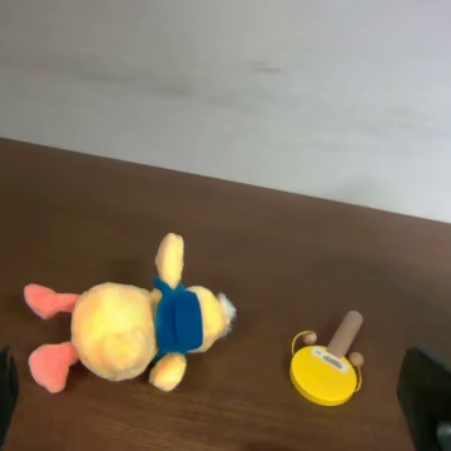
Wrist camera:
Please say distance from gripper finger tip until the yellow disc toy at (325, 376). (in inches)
I estimate 9.7 inches.

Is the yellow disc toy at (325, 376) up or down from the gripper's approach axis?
Move down.

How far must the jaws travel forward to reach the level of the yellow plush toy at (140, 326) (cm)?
Roughly 14.4 centimetres ahead of the tips.

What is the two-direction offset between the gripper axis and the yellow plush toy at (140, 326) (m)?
Go 0.046 metres left and 0.107 metres down.

